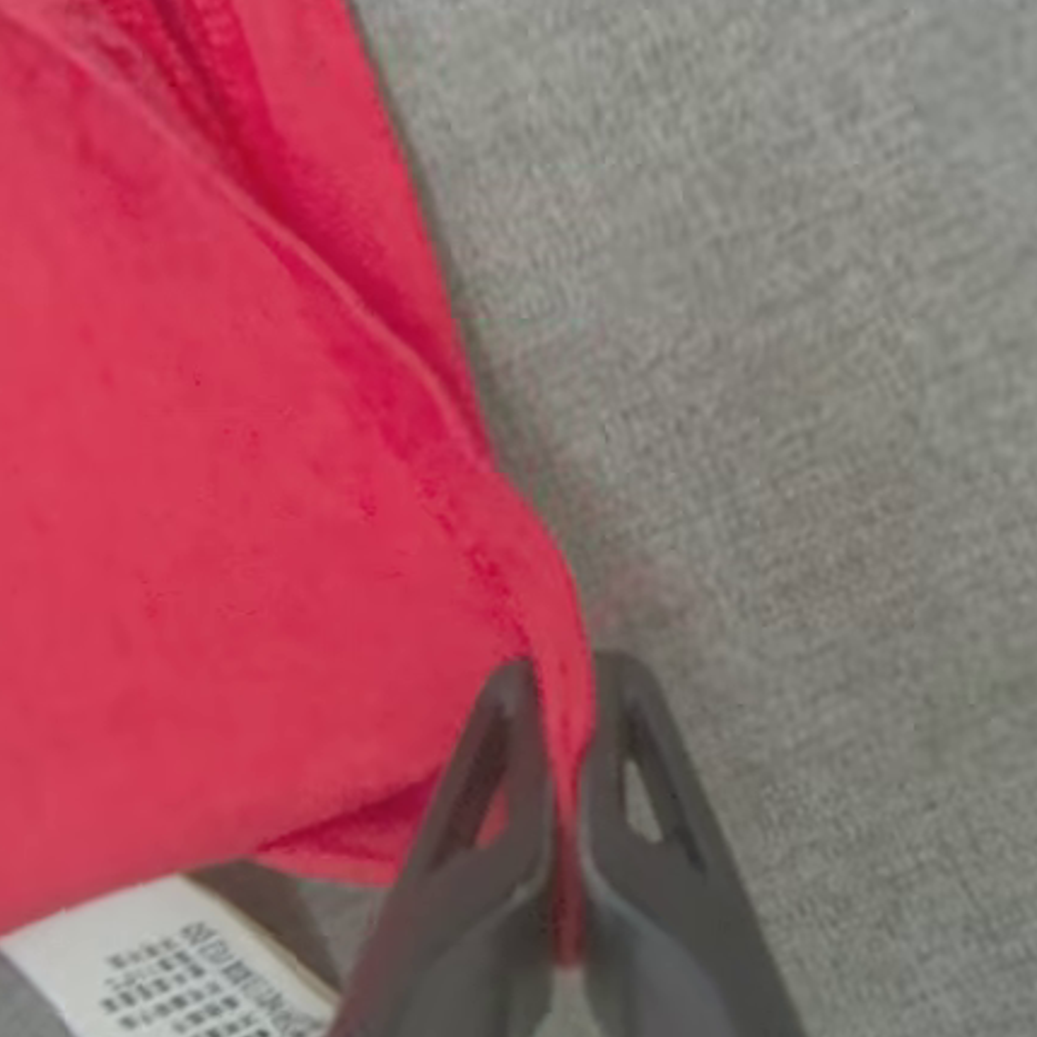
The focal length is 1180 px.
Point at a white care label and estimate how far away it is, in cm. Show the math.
Location: (170, 987)
Edges: (67, 1032), (311, 928)
Apparent size = √((311 - 67)² + (1032 - 928)²) = 265 px
Physical size ≈ 2.9 cm
Depth = focal length × physical size / apparent size = 1180 × 2.9 / 265 = 12.9 cm
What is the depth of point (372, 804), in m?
0.126
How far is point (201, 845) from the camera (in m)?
0.127
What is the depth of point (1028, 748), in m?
0.113
